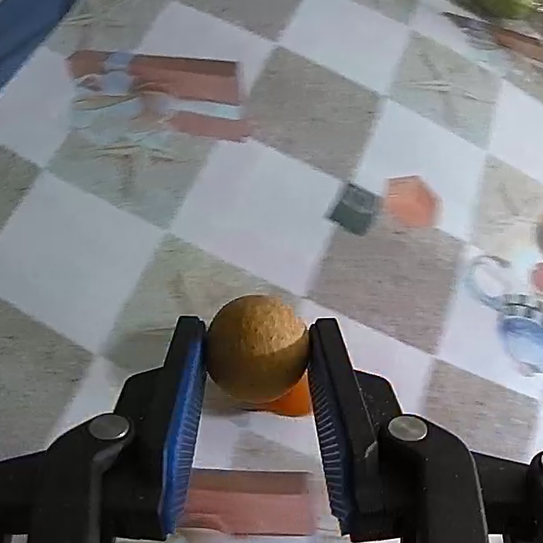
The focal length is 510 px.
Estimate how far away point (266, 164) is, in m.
0.244
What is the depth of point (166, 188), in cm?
23.2
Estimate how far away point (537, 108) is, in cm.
29.1
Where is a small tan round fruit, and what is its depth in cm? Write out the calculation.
Pixel: (258, 345)
Edges: (219, 311), (293, 385)
Size in pixels = sqrt((293 - 219)^2 + (385 - 311)^2) = 105 px
True size: about 2.4 cm
Depth = focal length * true size / size in pixels = 510 * 2.4 / 105 = 11.7 cm
